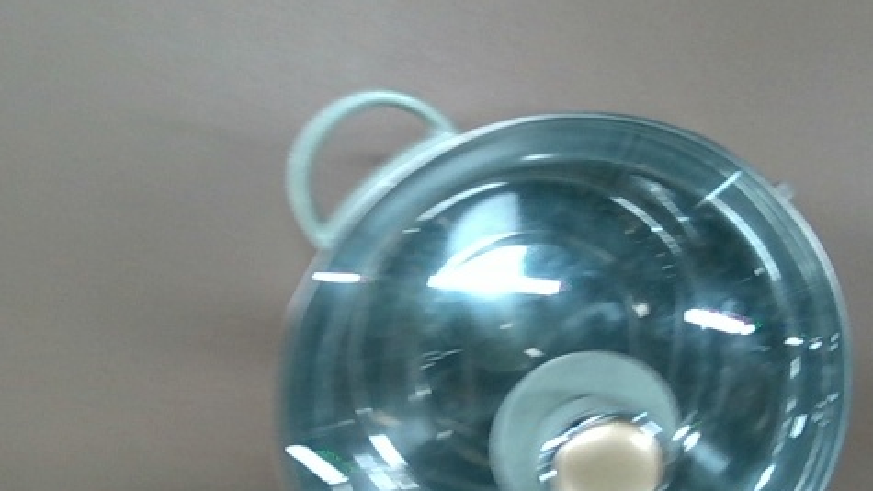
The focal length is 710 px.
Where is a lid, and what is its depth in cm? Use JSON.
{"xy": [565, 372], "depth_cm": 26.0}
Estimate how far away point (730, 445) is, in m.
0.334
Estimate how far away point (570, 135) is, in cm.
27.3
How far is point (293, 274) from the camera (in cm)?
40.9
